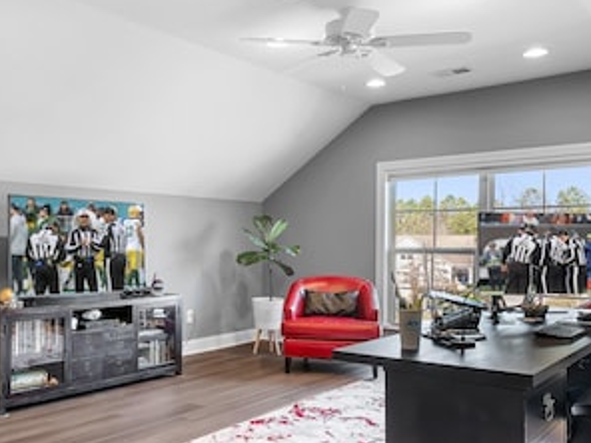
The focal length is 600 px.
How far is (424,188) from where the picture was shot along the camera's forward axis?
6.82 metres

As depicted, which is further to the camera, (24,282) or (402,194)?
(402,194)

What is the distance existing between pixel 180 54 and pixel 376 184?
9.88 feet

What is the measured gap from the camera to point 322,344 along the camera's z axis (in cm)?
560

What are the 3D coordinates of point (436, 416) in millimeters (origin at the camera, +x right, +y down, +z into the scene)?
(452, 647, 2078)

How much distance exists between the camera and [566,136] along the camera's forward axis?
236 inches

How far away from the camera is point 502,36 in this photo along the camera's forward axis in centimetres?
483

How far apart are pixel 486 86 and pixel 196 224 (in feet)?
10.7

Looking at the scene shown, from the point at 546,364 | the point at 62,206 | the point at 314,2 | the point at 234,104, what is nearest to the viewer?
the point at 546,364

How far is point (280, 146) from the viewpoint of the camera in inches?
264

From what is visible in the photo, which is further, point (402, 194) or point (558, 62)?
point (402, 194)

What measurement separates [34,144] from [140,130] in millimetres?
937

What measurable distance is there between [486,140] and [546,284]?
1496 millimetres

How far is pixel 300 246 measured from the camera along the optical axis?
7408 millimetres

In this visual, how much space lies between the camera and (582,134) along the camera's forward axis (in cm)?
593

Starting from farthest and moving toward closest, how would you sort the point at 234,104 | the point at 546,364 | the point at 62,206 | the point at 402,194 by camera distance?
the point at 402,194 > the point at 234,104 > the point at 62,206 > the point at 546,364

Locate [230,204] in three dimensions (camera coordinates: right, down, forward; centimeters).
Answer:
(-80, -20, 720)

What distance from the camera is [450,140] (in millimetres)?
6546

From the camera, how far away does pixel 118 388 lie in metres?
4.93

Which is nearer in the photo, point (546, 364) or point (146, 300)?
point (546, 364)

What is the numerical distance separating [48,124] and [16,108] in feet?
1.13

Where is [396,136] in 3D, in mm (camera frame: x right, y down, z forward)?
(1049, -916, 6861)

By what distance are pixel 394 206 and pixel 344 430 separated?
11.2ft
